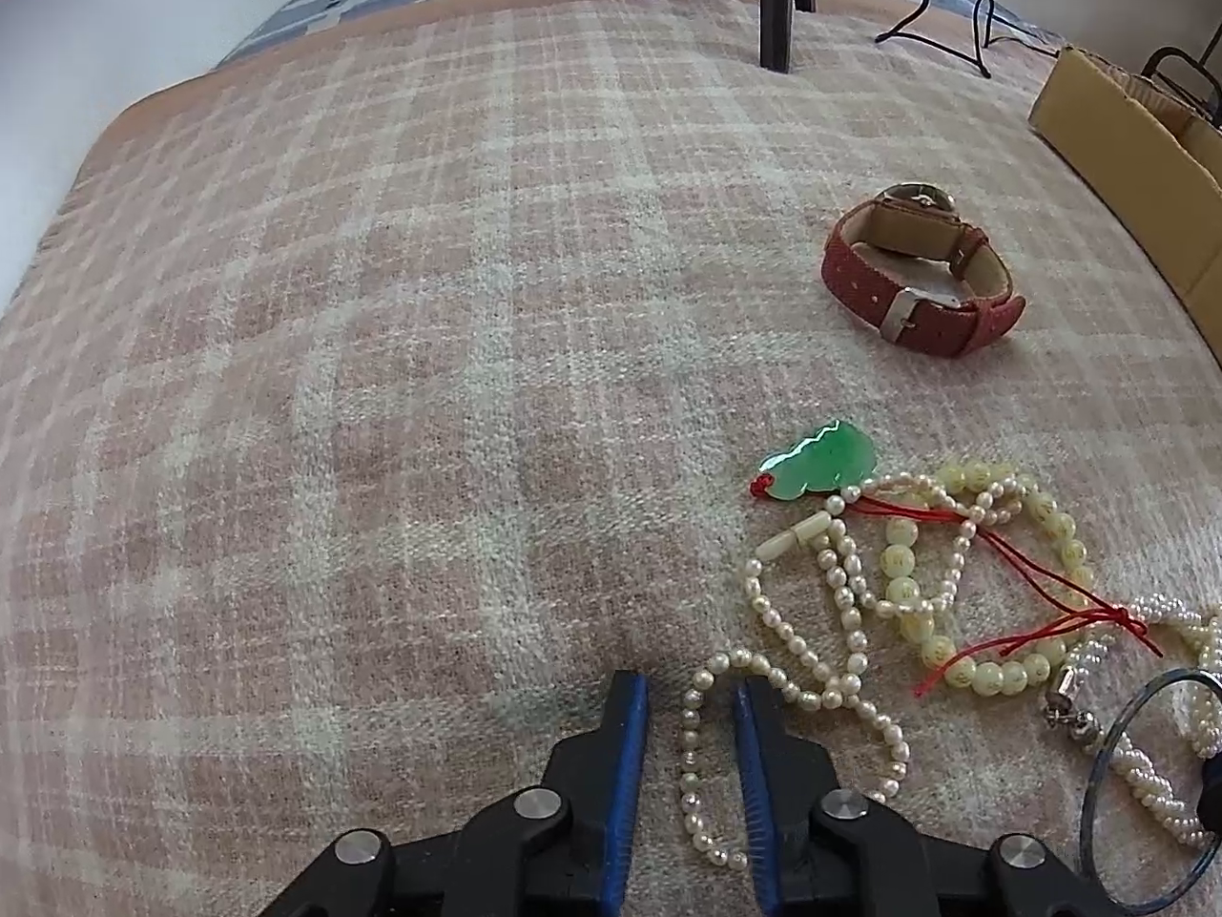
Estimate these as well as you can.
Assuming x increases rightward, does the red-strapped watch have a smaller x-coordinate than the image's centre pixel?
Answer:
no
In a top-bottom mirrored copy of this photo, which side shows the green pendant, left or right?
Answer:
right
